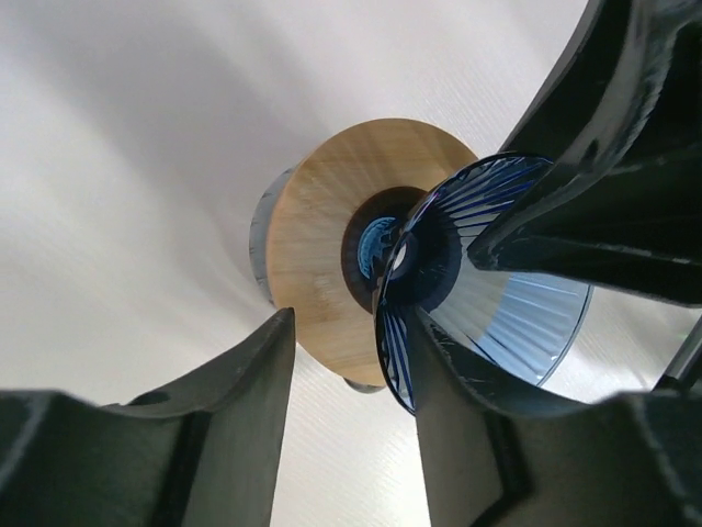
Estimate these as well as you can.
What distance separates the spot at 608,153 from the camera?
I'd estimate 103 mm.

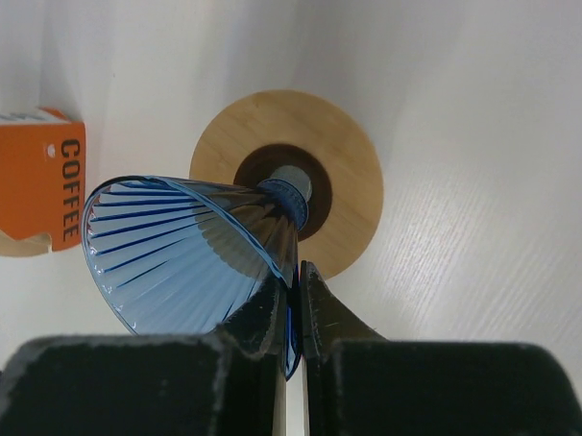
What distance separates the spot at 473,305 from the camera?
I'd estimate 327 mm.

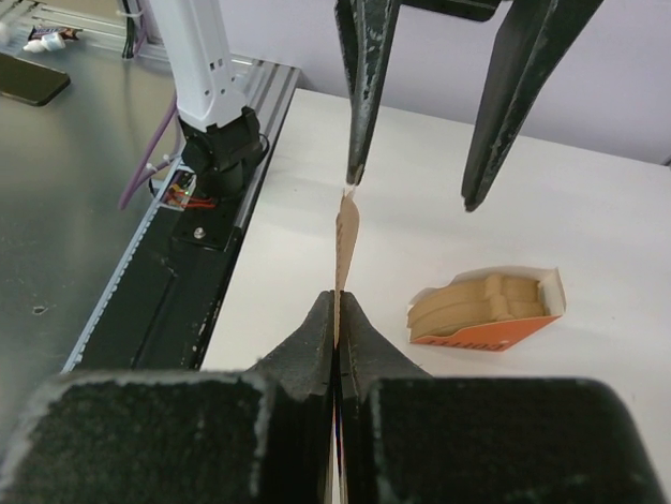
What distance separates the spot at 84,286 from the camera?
I'd estimate 505 mm.

